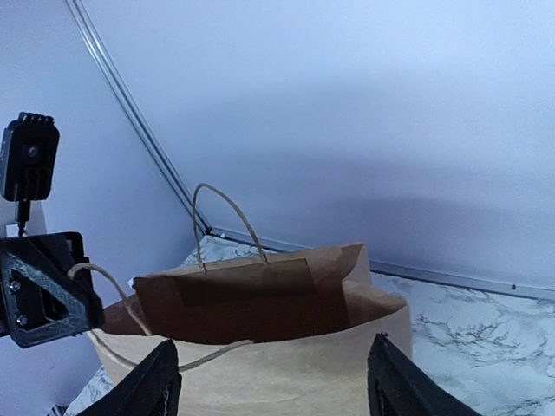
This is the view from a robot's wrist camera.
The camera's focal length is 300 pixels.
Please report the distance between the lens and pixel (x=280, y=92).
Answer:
Depth: 45.6 cm.
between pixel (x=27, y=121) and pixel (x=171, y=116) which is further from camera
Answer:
I think pixel (x=171, y=116).
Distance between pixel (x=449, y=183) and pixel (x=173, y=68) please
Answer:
About 54.7 cm apart.
